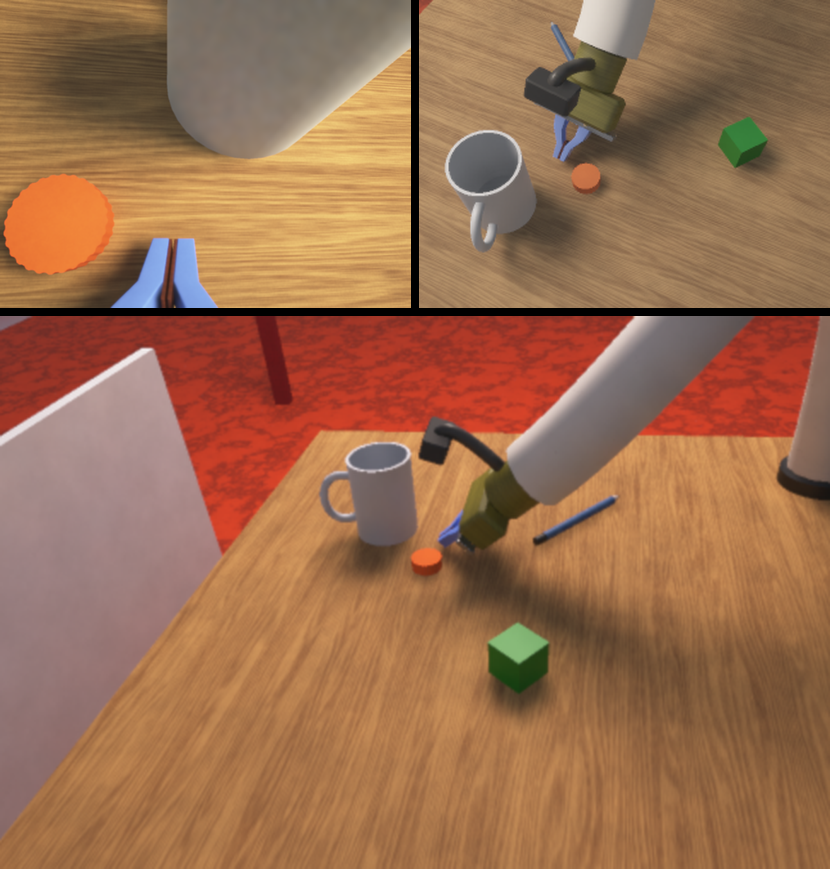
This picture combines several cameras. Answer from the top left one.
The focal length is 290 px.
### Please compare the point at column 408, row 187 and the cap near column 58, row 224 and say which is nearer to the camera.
the cap near column 58, row 224

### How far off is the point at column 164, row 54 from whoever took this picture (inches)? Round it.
6 in

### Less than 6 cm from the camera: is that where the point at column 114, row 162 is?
no

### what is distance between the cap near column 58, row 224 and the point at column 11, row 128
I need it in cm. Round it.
5 cm

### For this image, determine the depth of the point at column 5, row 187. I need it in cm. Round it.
11 cm

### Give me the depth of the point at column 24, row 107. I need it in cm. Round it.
12 cm

